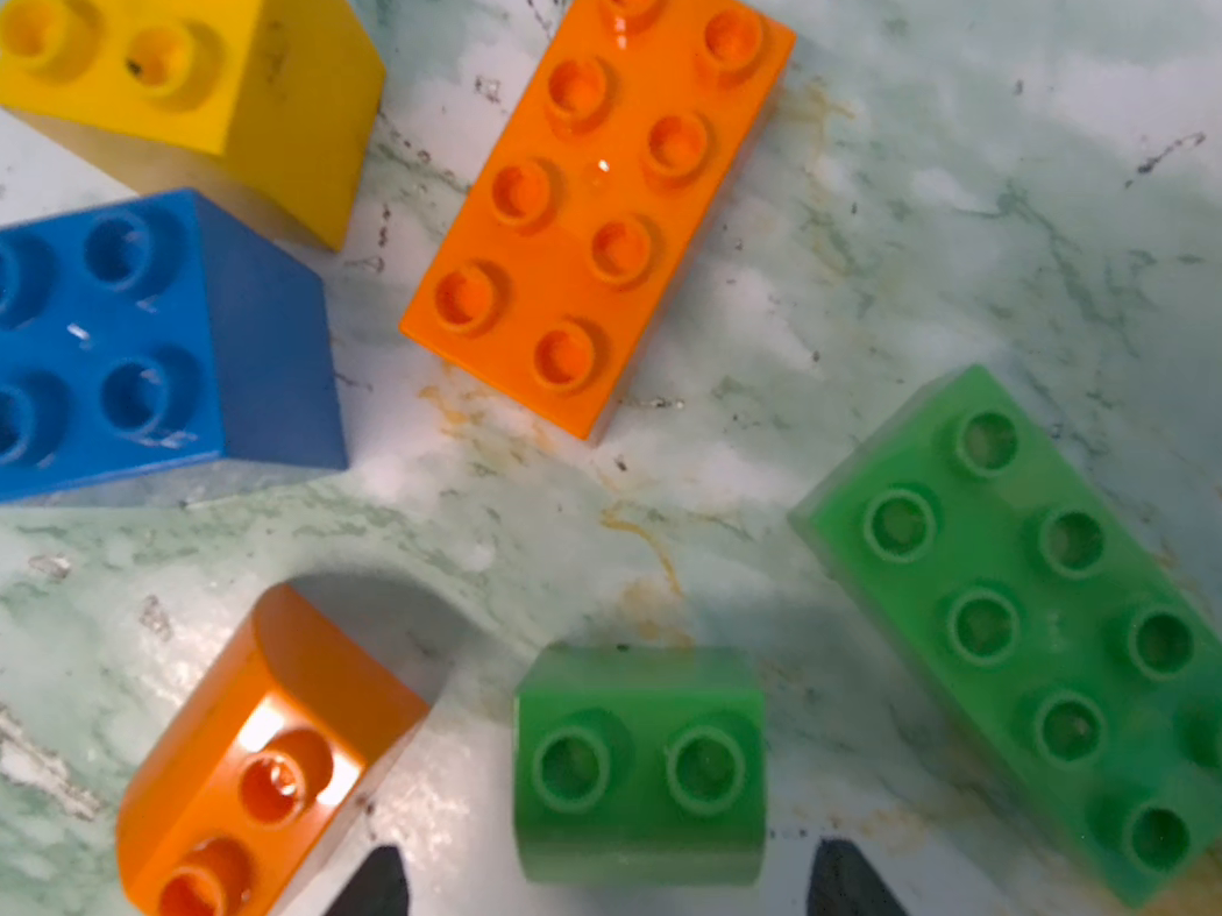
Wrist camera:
Checking: how far is the small blue brick @ (137, 321) from the long orange brick @ (580, 219)? A rough figure will do.
2 inches
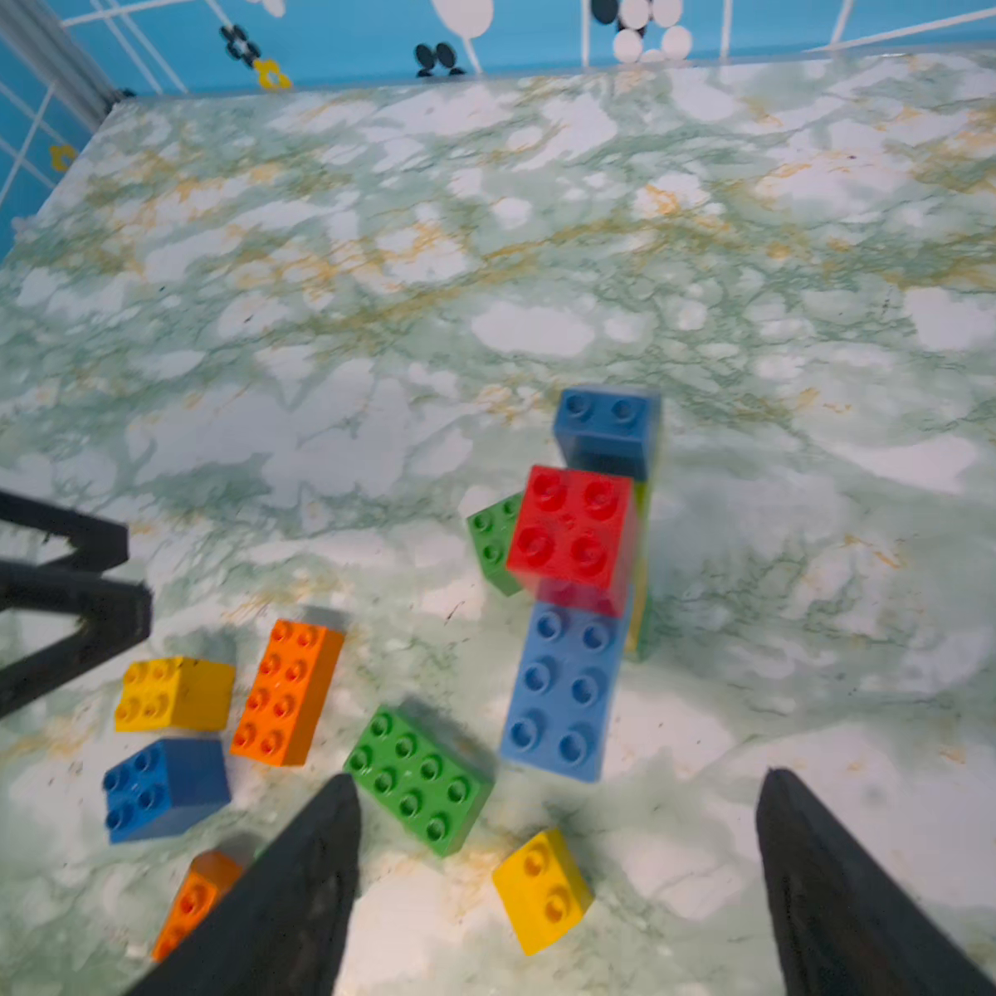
Checking: how far is the small green brick @ (423, 786) from the small blue brick @ (168, 783)?
Options: 2 inches | 5 inches
5 inches
